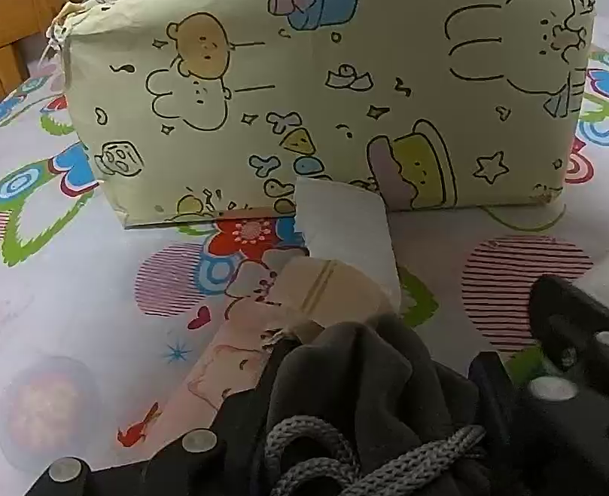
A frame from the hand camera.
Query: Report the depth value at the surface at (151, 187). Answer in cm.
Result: 17.9
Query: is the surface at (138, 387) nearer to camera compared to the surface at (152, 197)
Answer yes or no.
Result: Yes
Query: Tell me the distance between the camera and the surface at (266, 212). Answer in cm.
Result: 18.6
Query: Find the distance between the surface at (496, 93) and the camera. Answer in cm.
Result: 14.0
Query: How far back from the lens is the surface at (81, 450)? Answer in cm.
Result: 12.4
